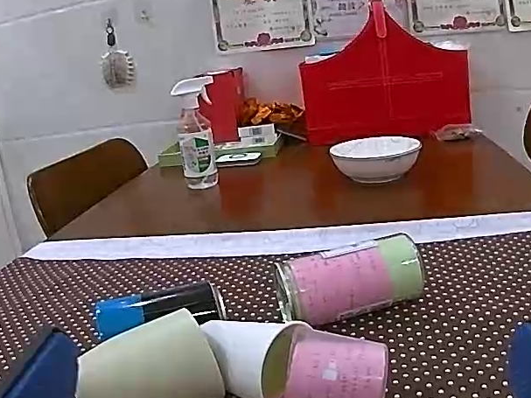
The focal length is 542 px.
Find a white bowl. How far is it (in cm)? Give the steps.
Pixel: (374, 158)
Edge pixels: (336, 165), (418, 156)
Size in the image = sqrt((418 - 336)^2 + (165 - 156)^2) = 82 px
Actual size ≈ 14.8 cm
Depth = focal length * actual size / size in the image = 542 * 14.8 / 82 = 97.8 cm
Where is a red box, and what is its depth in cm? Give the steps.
Pixel: (386, 90)
Edge pixels: (298, 72), (467, 58)
Size in the image = sqrt((467 - 298)^2 + (72 - 58)^2) = 170 px
Actual size ≈ 41.8 cm
Depth = focal length * actual size / size in the image = 542 * 41.8 / 170 = 133.3 cm
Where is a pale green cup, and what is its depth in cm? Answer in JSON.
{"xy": [152, 374], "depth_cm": 36.3}
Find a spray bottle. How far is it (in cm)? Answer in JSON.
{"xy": [197, 150], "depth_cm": 104.5}
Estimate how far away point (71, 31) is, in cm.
154.0
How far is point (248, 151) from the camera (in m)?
1.288
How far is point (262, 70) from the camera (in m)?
1.508
